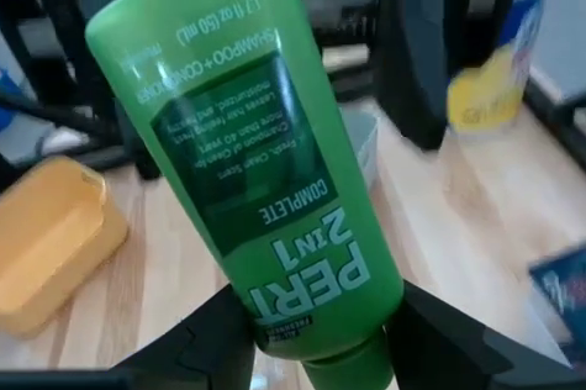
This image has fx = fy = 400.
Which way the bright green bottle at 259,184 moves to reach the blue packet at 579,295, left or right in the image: right.
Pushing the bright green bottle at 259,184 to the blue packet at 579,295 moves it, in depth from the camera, farther
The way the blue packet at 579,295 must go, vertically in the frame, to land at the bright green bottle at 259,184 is up.
